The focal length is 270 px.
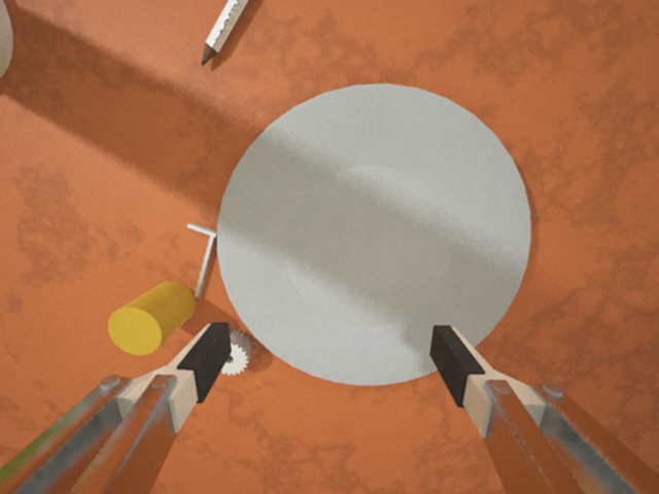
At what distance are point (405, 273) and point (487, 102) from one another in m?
0.143

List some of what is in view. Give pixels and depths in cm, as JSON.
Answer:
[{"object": "cylinder", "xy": [151, 318], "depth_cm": 19.5}, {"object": "gear", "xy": [239, 352], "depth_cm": 23.4}, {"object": "plate", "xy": [372, 233], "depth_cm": 22.0}, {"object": "hex key", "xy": [207, 254], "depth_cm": 22.8}]

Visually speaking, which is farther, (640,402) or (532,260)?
(640,402)

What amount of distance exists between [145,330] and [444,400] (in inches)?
10.93

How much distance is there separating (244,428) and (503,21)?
0.421m

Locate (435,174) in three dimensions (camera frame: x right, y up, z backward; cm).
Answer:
(8.1, 5.6, -20.3)

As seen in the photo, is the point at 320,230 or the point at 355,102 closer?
the point at 355,102

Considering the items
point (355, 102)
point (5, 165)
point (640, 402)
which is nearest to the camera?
point (355, 102)

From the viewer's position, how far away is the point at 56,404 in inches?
11.16

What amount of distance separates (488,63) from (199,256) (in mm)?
272

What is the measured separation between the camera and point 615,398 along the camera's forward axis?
26.0cm

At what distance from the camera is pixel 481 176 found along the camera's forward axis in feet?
0.646

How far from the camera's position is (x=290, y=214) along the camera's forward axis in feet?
0.714

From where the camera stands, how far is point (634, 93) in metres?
0.191

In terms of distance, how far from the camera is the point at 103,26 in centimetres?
19.1

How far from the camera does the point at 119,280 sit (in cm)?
24.3

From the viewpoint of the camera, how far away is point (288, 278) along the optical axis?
0.232m

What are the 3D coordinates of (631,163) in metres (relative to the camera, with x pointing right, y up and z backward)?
(0.232, 0.064, -0.204)
